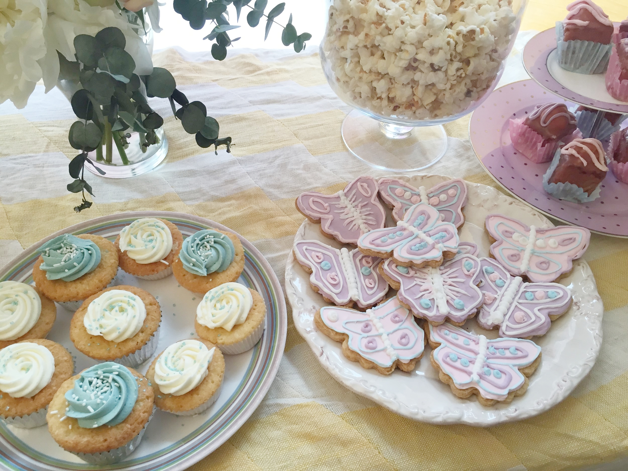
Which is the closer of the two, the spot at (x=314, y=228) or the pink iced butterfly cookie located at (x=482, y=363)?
pink iced butterfly cookie located at (x=482, y=363)
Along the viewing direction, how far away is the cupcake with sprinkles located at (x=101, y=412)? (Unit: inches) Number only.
18.5
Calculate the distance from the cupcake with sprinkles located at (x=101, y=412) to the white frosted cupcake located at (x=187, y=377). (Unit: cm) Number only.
6.5
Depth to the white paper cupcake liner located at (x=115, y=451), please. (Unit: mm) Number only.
477
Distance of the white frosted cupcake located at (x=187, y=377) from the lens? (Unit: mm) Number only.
492
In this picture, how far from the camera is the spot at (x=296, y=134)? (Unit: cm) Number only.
76.4
